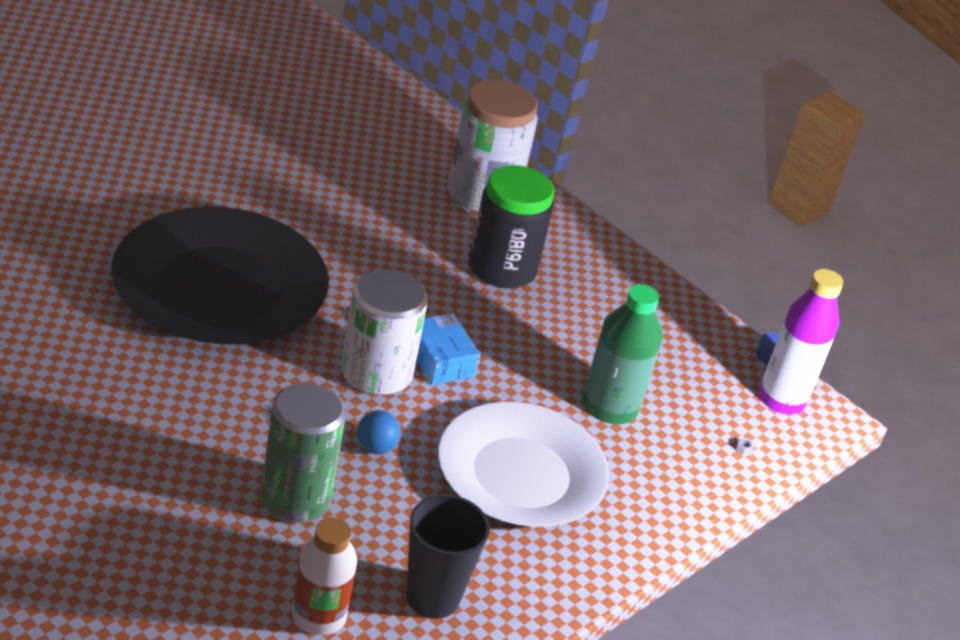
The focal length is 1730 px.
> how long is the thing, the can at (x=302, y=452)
0.13 m.
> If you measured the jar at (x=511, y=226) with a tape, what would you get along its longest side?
0.13 m.
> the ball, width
0.04 m.
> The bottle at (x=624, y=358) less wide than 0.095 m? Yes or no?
Yes.
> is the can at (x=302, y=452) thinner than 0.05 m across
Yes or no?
No.
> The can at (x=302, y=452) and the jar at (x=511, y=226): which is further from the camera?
The jar.
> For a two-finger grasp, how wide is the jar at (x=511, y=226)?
0.08 m.
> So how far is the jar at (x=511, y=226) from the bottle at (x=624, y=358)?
0.22 m.
